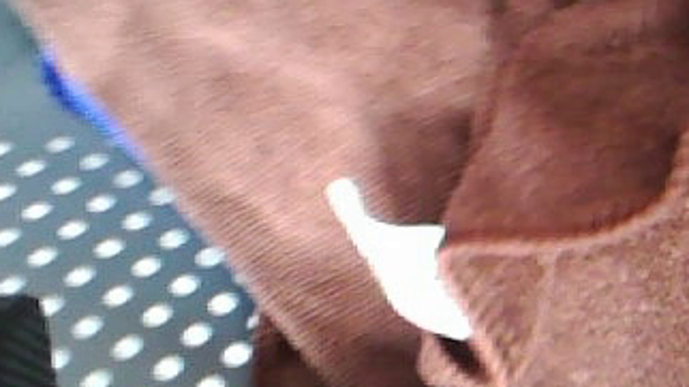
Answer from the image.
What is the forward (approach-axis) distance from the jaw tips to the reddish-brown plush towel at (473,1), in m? Approximately 0.058m.
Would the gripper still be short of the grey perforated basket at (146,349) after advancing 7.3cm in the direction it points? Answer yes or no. Yes.
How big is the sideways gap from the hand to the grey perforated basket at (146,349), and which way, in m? 0.063m left.
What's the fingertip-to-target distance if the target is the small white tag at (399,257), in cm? Approximately 4.7cm.
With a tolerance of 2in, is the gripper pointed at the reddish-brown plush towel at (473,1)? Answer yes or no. Yes.
